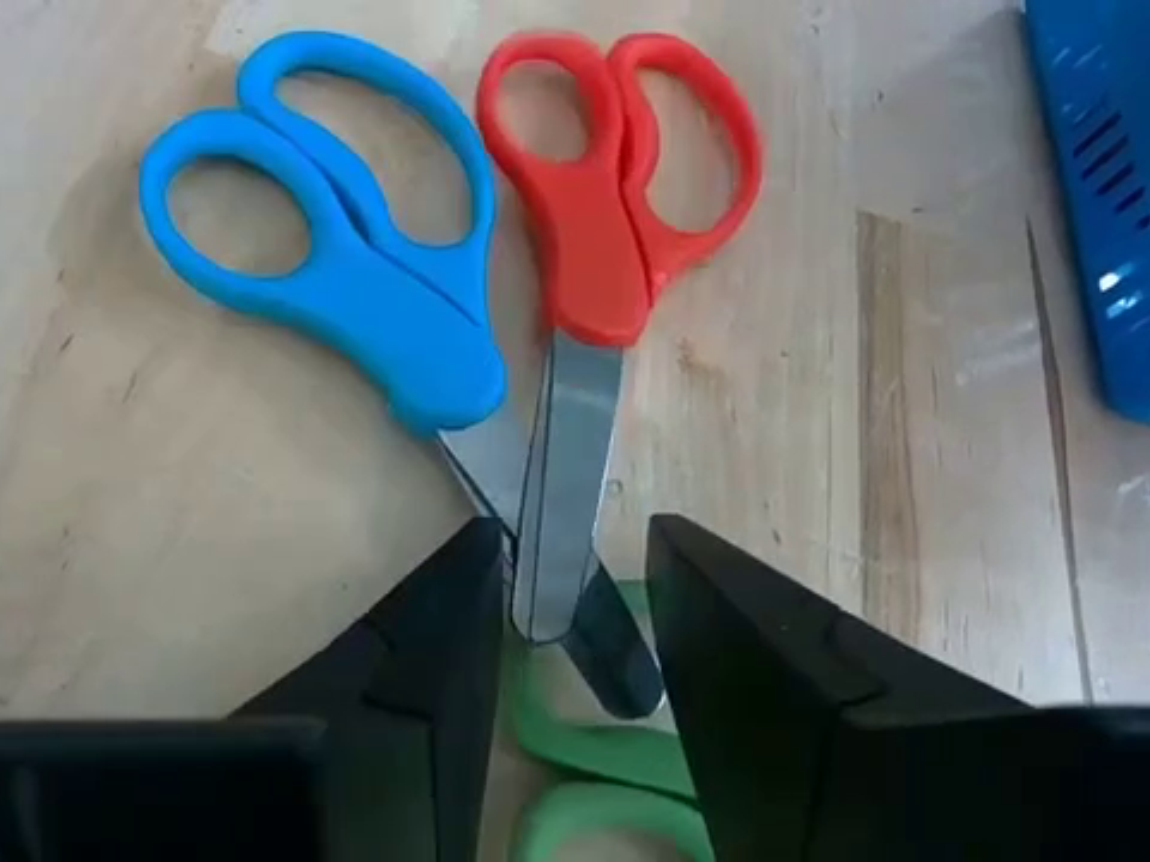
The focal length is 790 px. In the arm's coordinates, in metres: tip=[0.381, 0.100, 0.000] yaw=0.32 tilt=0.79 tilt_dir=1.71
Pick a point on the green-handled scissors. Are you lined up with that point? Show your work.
Green-handled scissors: at (592, 767)
Going straight down, the gripper lands at: (588, 568)
Error right in the picture ≈ 0.002 m
Error up in the picture ≈ -0.027 m
Picture right, in the arm's axes = (cos(yaw), sin(yaw)) = (cos(0.32), sin(0.32)) = (0.949, 0.315)
Picture up, in the arm's axes = (-sin(yaw), cos(yaw)) = (-0.315, 0.949)
Move = error right × picture right + error up × picture up = 0.002 × (0.949, 0.315) + (-0.027) × (-0.315, 0.949) = (0.010, -0.025) m
Goal = tip + move = (0.381, 0.100) + (0.010, -0.025) = (0.391, 0.075) m
Length of the move = √(0.010² + (-0.025)²) = 0.027 m
Lined up (within 0.02 m)? 0.027 ≥ 0.02, so no
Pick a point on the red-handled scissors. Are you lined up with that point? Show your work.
Red-handled scissors: at (609, 195)
Going straight down, the gripper lands at: (588, 568)
Error right in the picture ≈ 0.005 m
Error up in the picture ≈ 0.066 m
Picture right, in the arm's axes = (cos(yaw), sin(yaw)) = (cos(0.32), sin(0.32)) = (0.949, 0.315)
Picture up, in the arm's axes = (-sin(yaw), cos(yaw)) = (-0.315, 0.949)
Move = error right × picture right + error up × picture up = 0.005 × (0.949, 0.315) + 0.066 × (-0.315, 0.949) = (-0.016, 0.064) m
Goal = tip + move = (0.381, 0.100) + (-0.016, 0.064) = (0.365, 0.164) m
Length of the move = √((-0.016)² + 0.064²) = 0.066 m
Lined up (within 0.02 m)? 0.066 ≥ 0.02, so no
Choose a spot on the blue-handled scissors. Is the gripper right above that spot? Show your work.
Blue-handled scissors: at (343, 252)
Going straight down, the gripper lands at: (588, 568)
Error right in the picture ≈ -0.038 m
Error up in the picture ≈ 0.046 m
Picture right, in the arm's axes = (cos(yaw), sin(yaw)) = (cos(0.32), sin(0.32)) = (0.949, 0.315)
Picture up, in the arm's axes = (-sin(yaw), cos(yaw)) = (-0.315, 0.949)
Move = error right × picture right + error up × picture up = -0.038 × (0.949, 0.315) + 0.046 × (-0.315, 0.949) = (-0.051, 0.032) m
Goal = tip + move = (0.381, 0.100) + (-0.051, 0.032) = (0.330, 0.132) m
Length of the move = √((-0.051)² + 0.032²) = 0.060 m
Lined up (within 0.02 m)? 0.060 ≥ 0.02, so no
